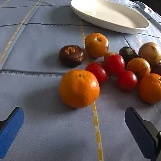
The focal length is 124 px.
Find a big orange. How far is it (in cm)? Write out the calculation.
Location: (79, 88)
Endpoints: (72, 69), (84, 107)
Apparent size = √((84 - 72)² + (107 - 69)²) = 40 px
Real size ≈ 4.5 cm
Depth = focal length · real size / apparent size = 124 · 4.5 / 40 = 13.9 cm
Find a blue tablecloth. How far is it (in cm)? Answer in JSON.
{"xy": [40, 46], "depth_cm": 22.7}
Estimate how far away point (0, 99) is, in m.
0.143
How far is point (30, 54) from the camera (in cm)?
21.0
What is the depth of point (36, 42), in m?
0.235
